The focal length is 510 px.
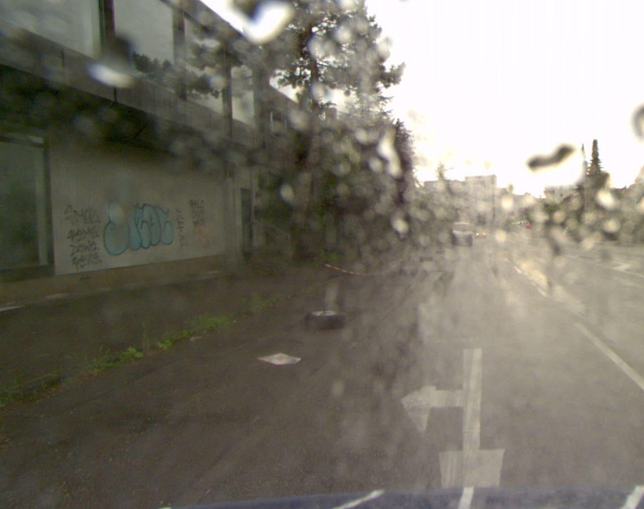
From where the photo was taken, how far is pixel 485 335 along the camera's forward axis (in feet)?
24.6

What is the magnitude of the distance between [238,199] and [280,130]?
5.20m

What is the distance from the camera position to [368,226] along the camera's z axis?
28661mm

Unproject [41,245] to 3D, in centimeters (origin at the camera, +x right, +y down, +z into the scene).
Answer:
(-512, -21, 1198)

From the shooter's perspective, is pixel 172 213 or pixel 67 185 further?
pixel 172 213

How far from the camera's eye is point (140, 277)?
47.7ft

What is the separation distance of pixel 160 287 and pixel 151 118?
4.59m

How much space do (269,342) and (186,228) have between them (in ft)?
30.3

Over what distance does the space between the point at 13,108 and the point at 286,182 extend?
13.2m

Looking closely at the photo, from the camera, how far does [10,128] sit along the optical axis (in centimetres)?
1100

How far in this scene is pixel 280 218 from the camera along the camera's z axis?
22383mm

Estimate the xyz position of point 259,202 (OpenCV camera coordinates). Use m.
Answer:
(-2.03, -1.98, 20.70)

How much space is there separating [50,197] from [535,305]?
9908 millimetres

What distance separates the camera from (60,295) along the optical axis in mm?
12164

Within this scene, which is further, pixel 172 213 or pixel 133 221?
pixel 172 213

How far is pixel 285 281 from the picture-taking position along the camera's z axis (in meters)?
15.9

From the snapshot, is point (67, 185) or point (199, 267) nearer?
point (67, 185)

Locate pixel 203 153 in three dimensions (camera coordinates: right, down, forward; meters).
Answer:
(-2.94, -2.78, 15.31)

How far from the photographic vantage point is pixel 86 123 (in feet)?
37.1

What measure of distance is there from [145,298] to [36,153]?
3.52m

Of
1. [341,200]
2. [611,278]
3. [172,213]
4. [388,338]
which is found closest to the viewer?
[388,338]

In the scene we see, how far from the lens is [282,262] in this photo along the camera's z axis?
58.1 feet

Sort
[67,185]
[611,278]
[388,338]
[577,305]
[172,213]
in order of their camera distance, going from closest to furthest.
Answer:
[388,338]
[577,305]
[67,185]
[611,278]
[172,213]
